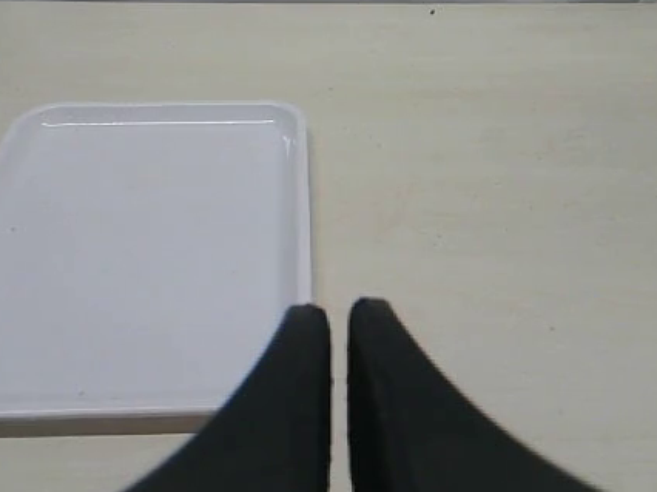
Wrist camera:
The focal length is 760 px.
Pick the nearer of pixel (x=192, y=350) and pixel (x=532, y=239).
pixel (x=192, y=350)

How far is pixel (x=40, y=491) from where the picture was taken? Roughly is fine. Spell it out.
thirty-two centimetres

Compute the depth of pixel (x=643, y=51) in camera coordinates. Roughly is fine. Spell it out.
sixty-four centimetres

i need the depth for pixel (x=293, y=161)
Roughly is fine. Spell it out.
forty-nine centimetres

